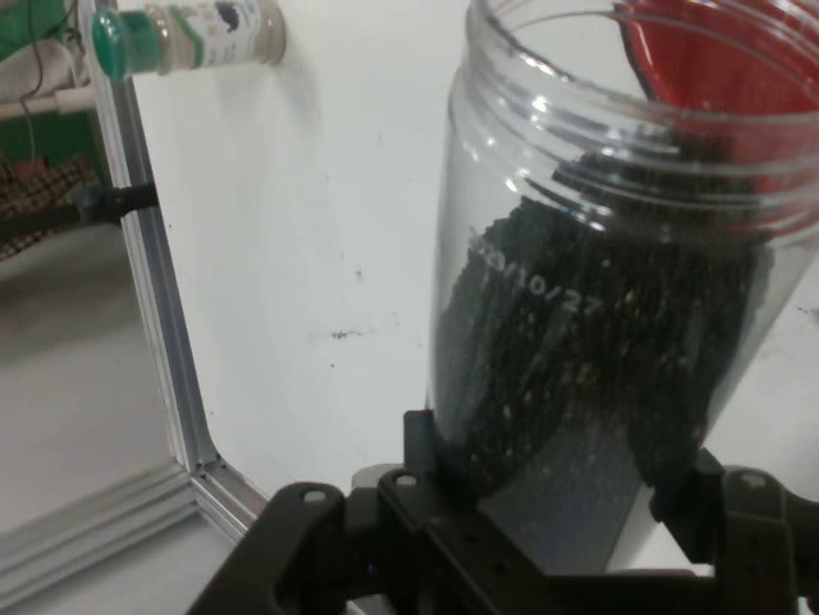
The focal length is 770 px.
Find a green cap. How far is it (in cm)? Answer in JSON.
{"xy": [128, 44], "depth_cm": 41.0}
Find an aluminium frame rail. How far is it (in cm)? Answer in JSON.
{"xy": [155, 320], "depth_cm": 95.6}
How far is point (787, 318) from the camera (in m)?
0.275
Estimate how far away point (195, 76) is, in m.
0.573
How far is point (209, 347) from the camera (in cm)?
72.4
